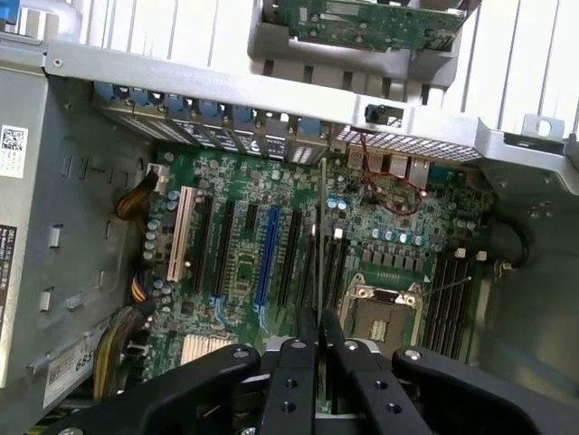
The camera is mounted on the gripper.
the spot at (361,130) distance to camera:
20 cm.
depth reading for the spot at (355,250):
34 cm.
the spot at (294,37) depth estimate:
34 cm.
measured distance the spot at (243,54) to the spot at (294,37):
5 cm.
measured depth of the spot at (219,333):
34 cm.
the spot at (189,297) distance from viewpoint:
34 cm.
